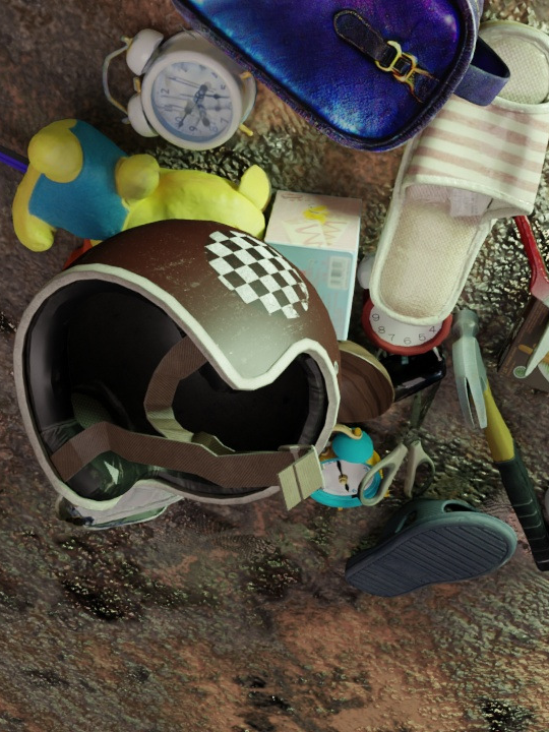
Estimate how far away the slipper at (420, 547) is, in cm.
103.6
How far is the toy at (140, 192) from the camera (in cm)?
77.7
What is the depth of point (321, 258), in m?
0.78
